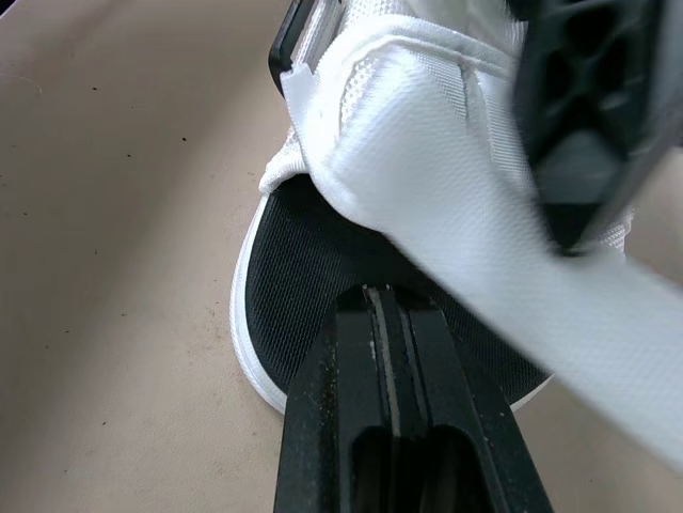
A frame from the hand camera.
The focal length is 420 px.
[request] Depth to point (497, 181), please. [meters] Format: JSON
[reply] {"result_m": 0.069}
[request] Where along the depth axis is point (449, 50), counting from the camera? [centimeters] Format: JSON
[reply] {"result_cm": 7.9}
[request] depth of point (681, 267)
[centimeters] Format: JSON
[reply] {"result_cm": 16.3}
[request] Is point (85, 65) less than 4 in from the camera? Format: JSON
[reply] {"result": false}
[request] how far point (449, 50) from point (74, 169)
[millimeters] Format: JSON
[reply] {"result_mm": 112}
